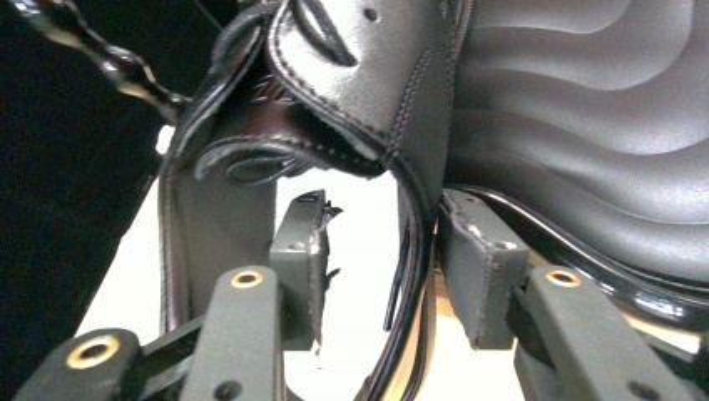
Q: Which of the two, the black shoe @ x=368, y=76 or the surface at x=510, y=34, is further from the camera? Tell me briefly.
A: The surface at x=510, y=34 is the farther one.
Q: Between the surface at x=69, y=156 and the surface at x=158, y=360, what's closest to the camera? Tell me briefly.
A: It looks like the surface at x=158, y=360 is nearer.
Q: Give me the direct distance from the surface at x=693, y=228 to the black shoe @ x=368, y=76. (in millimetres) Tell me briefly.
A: About 138mm.
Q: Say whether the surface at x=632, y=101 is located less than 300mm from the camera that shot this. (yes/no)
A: Yes
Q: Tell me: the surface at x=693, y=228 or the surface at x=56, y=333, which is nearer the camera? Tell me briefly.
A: The nearer one is the surface at x=693, y=228.
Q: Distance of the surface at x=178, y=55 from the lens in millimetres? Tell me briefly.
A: The depth is 1117mm.
